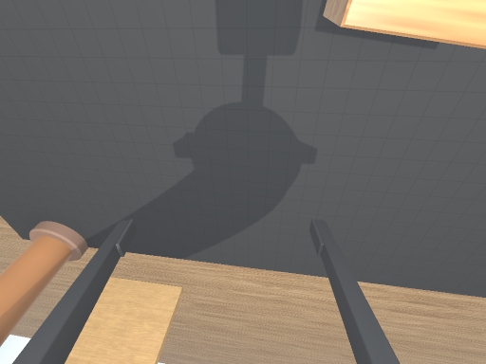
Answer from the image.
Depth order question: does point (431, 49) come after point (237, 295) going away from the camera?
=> nope
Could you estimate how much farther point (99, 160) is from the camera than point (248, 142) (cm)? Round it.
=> 5 centimeters
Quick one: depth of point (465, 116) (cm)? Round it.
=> 20 centimeters
